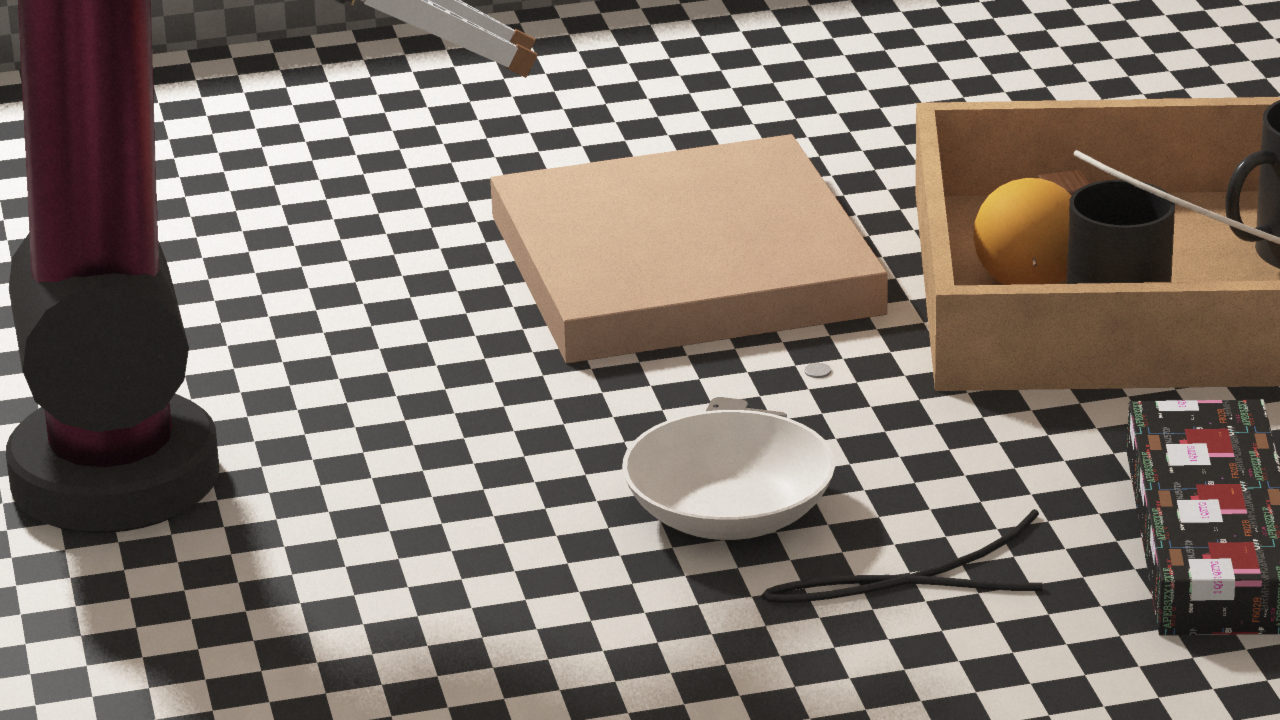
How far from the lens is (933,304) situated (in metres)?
2.57

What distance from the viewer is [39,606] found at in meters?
2.36

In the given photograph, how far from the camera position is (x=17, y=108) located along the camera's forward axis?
2997 mm

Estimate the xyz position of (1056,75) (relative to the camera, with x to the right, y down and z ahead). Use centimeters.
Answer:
(33.4, -22.8, 299.7)

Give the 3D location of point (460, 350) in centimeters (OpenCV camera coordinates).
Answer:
(-12.6, -0.7, 263.1)

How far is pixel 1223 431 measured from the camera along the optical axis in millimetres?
2426

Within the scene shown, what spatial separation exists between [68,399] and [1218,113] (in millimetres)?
907

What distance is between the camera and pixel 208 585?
2375mm

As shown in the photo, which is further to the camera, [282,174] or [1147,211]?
[282,174]

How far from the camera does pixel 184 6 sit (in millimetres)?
3067

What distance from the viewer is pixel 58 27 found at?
2.29 meters

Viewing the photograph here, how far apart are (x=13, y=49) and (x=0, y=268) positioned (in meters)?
0.35

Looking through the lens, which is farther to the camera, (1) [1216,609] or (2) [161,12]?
(2) [161,12]

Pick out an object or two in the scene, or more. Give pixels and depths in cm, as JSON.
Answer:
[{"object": "coin", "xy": [817, 370], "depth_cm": 258.9}, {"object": "box", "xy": [685, 248], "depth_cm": 268.1}]

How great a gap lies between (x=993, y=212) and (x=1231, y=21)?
0.53m

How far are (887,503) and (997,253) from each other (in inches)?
11.01

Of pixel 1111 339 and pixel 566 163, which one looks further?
pixel 566 163

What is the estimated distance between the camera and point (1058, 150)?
9.155 feet
